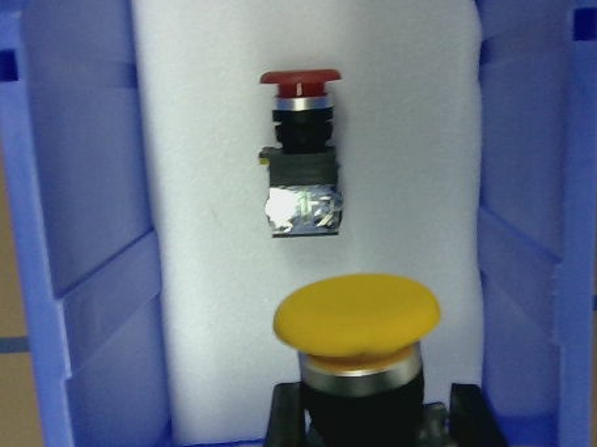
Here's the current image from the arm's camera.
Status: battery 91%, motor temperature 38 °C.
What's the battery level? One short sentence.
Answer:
The battery is at 91%.
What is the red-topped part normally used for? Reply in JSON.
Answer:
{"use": "pressed by hand to switch or stop a machine"}
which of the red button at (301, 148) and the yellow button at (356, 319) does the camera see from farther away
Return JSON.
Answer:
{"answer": "red button"}
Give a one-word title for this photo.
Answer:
Pushbuttons
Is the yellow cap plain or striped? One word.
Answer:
Plain
